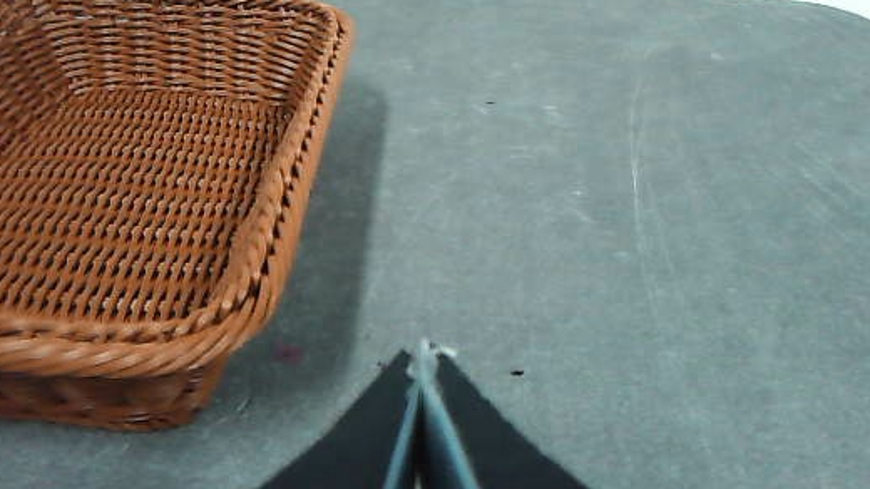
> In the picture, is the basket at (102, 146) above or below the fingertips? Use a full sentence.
The basket at (102, 146) appears above the fingertips in the picture.
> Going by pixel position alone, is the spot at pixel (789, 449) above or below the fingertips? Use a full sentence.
The spot at pixel (789, 449) appears below the fingertips in the 2D image.
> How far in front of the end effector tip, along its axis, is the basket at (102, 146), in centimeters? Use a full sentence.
The approach-axis offset between the TCP and the basket at (102, 146) is 26.3 cm.
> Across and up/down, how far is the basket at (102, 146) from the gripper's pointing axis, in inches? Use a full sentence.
Aligning the claw with the basket at (102, 146) in the gripper's frame takes 6.6 in left and 1.3 in down.
